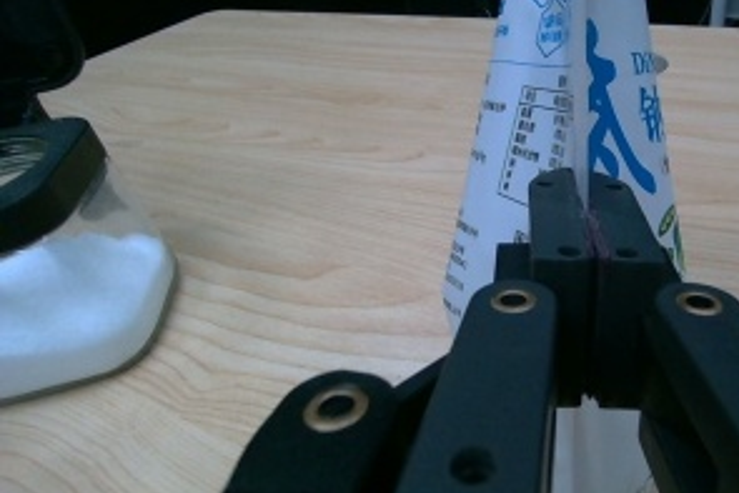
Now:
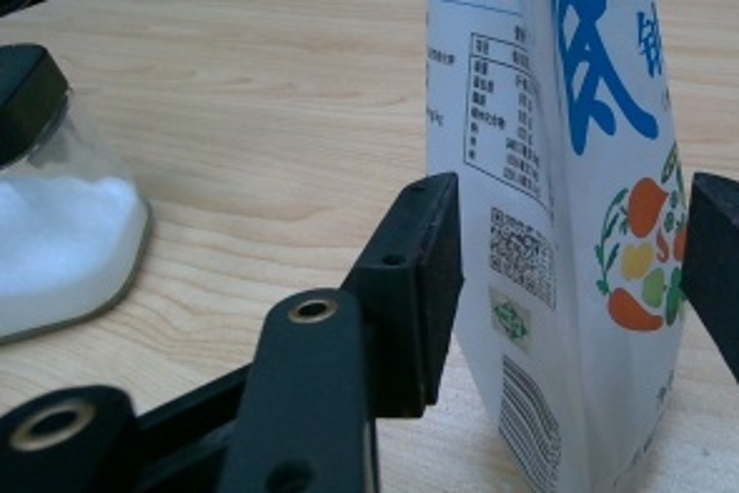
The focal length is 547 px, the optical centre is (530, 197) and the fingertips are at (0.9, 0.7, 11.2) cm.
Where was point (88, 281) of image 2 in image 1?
[115, 338]
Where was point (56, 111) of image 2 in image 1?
[93, 179]
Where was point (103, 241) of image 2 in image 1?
[131, 299]
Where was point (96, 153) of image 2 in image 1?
[129, 213]
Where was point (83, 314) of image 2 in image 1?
[110, 369]
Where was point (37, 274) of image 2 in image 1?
[69, 333]
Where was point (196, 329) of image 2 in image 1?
[210, 387]
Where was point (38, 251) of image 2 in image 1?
[71, 310]
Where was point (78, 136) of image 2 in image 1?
[114, 196]
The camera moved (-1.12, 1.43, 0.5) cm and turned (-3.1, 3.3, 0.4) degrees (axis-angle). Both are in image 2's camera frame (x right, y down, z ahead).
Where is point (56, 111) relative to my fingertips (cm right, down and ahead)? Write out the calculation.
Same point in image 1: (93, 179)
Lens distortion: small
With the camera's turn undone = (93, 179) rotated by (3.1, -3.3, -0.4) degrees = (37, 151)
Parallax in y = 151 - 111 = 40 px
Pixels from centre = 151 - 197 = -46 px
Depth = (focal length * move down - pixels from centre * move ahead) / parallax = (547 * 1.43 - (-46) * 0.5) / 40 = (782.21 - (-23)) / 40 = 805.21 / 40 = 20.1 cm
Right of the camera ~ -17.6 cm
Down from the camera ~ -3.2 cm
From the fingertips = (right, down, depth) - fingertips = (-17.6, -3.2, 20.1) - (0.9, 0.7, 11.2) = (-18.5, -3.9, 8.9) cm
Between the fingers? no
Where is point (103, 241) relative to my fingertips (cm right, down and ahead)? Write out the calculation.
Same point in image 1: (131, 299)
Lens distortion: small
With the camera's turn undone = (131, 299) rotated by (3.1, -3.3, -0.4) degrees = (85, 276)
Parallax in y = 276 - 241 = 35 px
Pixels from centre = 276 - 197 = 79 px
Depth = (focal length * move down - pixels from centre * move ahead) / parallax = (547 * 1.43 - 79 * 0.5) / 35 = (782.21 - 39.5) / 35 = 742.71 / 35 = 21.2 cm
Right of the camera ~ -16.7 cm
Down from the camera ~ 1.7 cm
From the fingertips = (right, down, depth) - fingertips = (-16.7, 1.7, 21.2) - (0.9, 0.7, 11.2) = (-17.6, 1.0, 10.0) cm
Between the fingers? no
